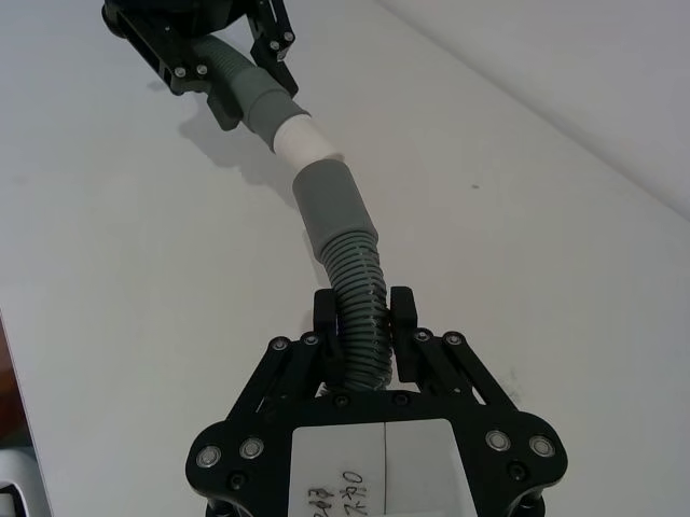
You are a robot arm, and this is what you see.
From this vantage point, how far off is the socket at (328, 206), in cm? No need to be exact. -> Roughly 18 cm
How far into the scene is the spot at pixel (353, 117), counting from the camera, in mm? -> Roughly 362 mm
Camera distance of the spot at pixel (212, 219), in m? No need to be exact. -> Roughly 0.28 m
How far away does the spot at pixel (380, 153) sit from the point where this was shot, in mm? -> Roughly 338 mm
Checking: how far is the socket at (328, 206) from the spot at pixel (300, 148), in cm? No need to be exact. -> Roughly 3 cm
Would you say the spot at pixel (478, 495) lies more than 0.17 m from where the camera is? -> No
